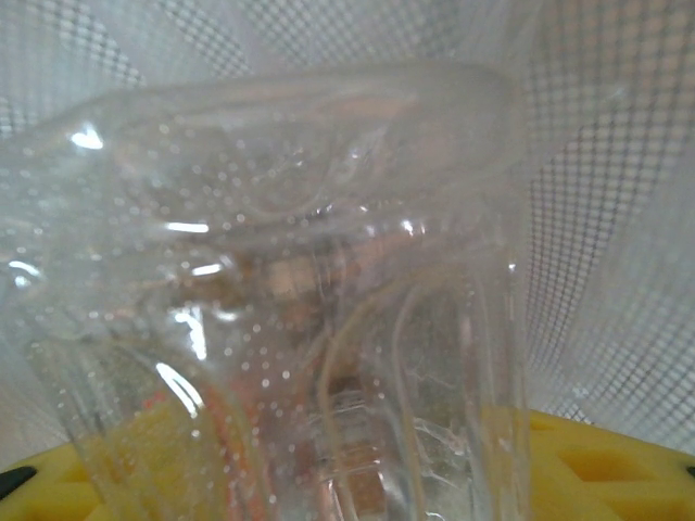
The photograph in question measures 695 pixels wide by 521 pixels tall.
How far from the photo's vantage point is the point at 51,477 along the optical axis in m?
0.06

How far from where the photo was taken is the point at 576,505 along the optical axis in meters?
0.05

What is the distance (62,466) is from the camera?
0.213 ft

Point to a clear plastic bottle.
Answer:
(305,282)

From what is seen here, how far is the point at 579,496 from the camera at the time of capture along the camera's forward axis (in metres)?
0.06

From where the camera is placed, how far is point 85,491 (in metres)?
0.06
